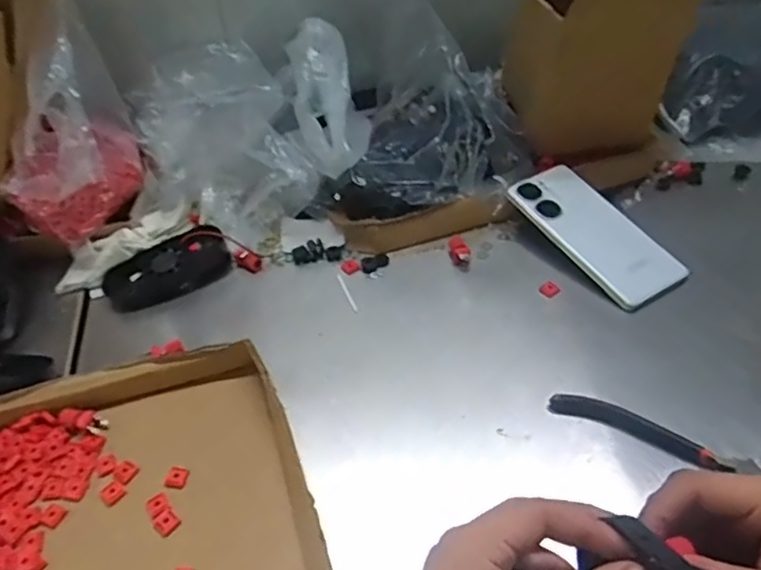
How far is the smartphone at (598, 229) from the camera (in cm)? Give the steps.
Edge pixels: (531, 176), (661, 294)
Physical size across the line of sight ≈ 15.6 cm
Apparent size = √((661 − 531)² + (294 − 176)²) = 176 px
Focal length ≈ 630 px
Depth = focal length × physical size ÷ apparent size = 630 × 15.6 ÷ 176 = 55.8 cm
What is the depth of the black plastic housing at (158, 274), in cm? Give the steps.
Edge pixels: (106, 296), (226, 243)
Physical size across the line of sight ≈ 12.1 cm
Apparent size = √((226 − 106)² + (296 − 243)²) = 131 px
Depth = focal length × physical size ÷ apparent size = 630 × 12.1 ÷ 131 = 58.2 cm
